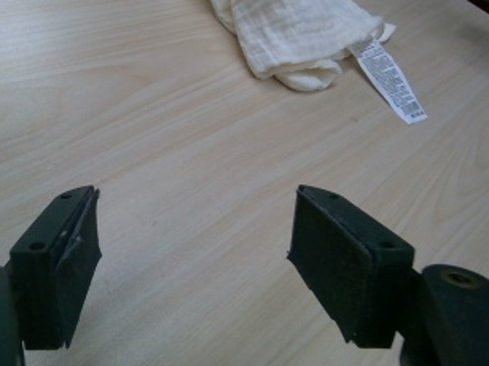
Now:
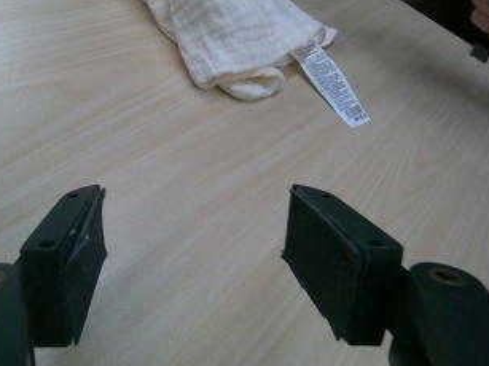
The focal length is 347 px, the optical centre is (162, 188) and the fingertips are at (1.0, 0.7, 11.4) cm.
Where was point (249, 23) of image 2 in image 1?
[310, 14]
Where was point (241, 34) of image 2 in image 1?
[302, 25]
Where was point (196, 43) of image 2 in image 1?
[256, 34]
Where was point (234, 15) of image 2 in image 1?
[296, 6]
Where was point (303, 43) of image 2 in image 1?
[362, 37]
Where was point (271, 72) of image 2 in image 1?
[329, 64]
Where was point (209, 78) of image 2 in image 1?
[268, 68]
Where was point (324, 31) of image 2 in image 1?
[382, 26]
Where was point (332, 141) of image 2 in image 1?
[387, 136]
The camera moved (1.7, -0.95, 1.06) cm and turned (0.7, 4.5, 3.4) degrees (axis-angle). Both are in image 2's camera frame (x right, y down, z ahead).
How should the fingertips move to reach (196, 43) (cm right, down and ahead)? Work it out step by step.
In image 1: (256, 34)
Lens distortion: small
With the camera's turn undone = (256, 34) rotated by (-0.7, -4.5, -3.4) degrees = (218, 37)
Shift in x = 218 - 196 = 22 px
Pixels from centre = 218 - 162 = 56 px
Depth = (focal length × move right - pixels from centre × move ahead) / shift = (347 × 1.7 - 56 × 1.06) / 22 = (589.9 - 59.36) / 22 = 530.54 / 22 = 24.1 cm
Right of the camera = (x - centre x) × depth / focal length = (196 - 162) × 24.1 / 347 = 2.4 cm
Down from the camera = (y - centre y) × depth / focal length = (43 - 188) × 24.1 / 347 = -10.1 cm
Offset = (right, down, depth) - fingertips = (2.4, -10.1, 24.1) - (1.0, 0.7, 11.4) = (1.4, -10.8, 12.7) cm
Between the fingers? no
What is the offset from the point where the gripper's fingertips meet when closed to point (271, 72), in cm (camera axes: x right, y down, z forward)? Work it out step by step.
In image 1: (329, 64)
Lens distortion: small
With the camera's turn undone = (329, 64) rotated by (-0.7, -4.5, -3.4) degrees = (289, 64)
Shift in x = 289 - 271 = 18 px
Pixels from centre = 289 - 162 = 127 px
Depth = (focal length × move right - pixels from centre × move ahead) / shift = (347 × 1.7 - 127 × 1.06) / 18 = (589.9 - 134.62) / 18 = 455.28 / 18 = 25.3 cm
Right of the camera = (x - centre x) × depth / focal length = (271 - 162) × 25.3 / 347 = 7.9 cm
Down from the camera = (y - centre y) × depth / focal length = (72 - 188) × 25.3 / 347 = -8.5 cm
Offset = (right, down, depth) - fingertips = (7.9, -8.5, 25.3) - (1.0, 0.7, 11.4) = (6.9, -9.2, 13.9) cm
Between the fingers? no
